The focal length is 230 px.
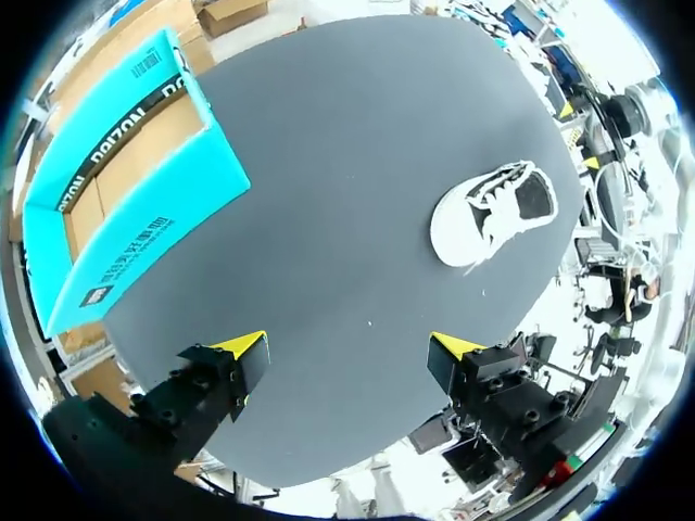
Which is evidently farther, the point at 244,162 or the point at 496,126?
the point at 496,126

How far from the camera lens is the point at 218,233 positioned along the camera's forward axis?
24.5 centimetres

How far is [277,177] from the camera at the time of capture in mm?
258

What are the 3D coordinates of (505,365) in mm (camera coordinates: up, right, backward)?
(-40, 57, -63)

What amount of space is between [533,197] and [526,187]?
1.6 cm

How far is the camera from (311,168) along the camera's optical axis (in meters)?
0.27

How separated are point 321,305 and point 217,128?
218mm

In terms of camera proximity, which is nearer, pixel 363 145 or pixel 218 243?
pixel 218 243

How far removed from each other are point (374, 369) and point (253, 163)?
0.31 m

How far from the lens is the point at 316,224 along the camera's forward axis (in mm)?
268

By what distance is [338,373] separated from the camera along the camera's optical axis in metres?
0.28

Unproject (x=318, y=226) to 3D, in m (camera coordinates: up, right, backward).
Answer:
(0.034, -0.037, -0.268)

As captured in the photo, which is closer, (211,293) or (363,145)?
(211,293)

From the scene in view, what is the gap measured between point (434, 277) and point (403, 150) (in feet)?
0.60

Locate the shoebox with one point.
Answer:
(119, 194)

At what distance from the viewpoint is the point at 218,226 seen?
0.802 ft

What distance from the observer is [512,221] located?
22.8 cm

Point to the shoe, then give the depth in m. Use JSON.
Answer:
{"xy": [494, 213], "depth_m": 0.238}

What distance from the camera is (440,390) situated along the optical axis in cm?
31.1
